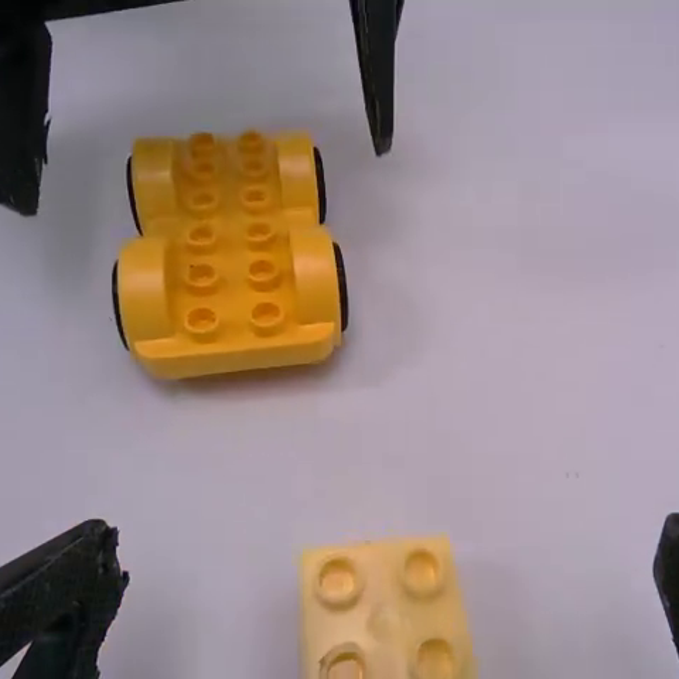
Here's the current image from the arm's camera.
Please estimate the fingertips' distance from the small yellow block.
0.019 m
